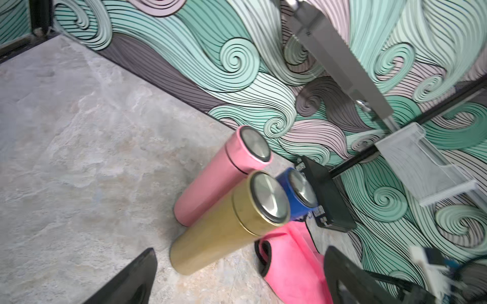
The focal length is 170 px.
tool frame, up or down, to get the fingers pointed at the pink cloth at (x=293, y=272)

Down.

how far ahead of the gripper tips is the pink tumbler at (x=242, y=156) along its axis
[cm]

13.0 cm.

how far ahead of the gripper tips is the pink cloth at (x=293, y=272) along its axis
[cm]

19.2 cm.

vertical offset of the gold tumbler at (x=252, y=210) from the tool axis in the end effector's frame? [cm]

3.6 cm down.

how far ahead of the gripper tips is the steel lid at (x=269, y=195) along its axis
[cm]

8.3 cm.

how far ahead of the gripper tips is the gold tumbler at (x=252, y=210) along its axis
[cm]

6.6 cm.

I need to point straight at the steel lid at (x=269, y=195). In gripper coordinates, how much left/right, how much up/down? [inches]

1.2 in to the right and 1.2 in down.

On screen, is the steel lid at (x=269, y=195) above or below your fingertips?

Above.

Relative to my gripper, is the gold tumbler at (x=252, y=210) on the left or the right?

Right.

